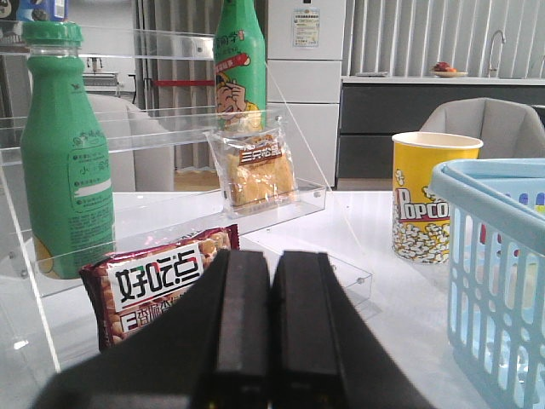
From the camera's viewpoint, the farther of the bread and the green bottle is the bread.
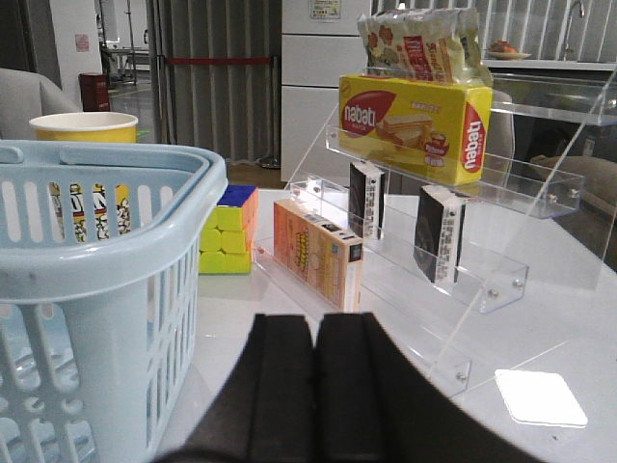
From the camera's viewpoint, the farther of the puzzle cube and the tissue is the puzzle cube.
